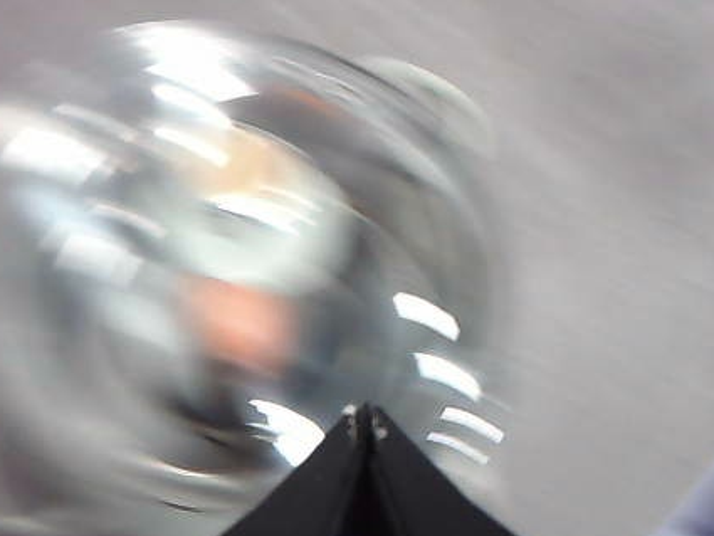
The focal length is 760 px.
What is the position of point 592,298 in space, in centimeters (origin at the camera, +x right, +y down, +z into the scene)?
(16.0, 2.1, 51.8)

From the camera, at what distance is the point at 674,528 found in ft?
1.480

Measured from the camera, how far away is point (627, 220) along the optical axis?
21.72 inches

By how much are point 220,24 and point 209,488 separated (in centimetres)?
39.5

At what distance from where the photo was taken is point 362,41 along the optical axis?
0.599 m

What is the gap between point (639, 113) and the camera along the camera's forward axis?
600 mm

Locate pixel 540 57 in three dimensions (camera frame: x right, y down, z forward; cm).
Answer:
(14.7, -16.8, 61.4)

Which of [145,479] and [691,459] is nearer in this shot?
[145,479]

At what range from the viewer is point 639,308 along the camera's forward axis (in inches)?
20.43

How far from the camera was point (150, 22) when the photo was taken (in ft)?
1.905

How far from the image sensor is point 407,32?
60.8cm

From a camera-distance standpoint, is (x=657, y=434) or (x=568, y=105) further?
(x=568, y=105)

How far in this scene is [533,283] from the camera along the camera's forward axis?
1.698ft

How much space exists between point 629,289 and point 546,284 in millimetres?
59

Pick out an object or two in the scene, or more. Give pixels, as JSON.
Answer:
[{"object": "lid", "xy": [220, 262]}, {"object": "egg", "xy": [237, 320]}]

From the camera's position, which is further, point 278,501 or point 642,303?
point 642,303

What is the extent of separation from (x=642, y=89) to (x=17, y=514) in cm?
53.3

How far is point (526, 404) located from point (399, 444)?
0.382 metres
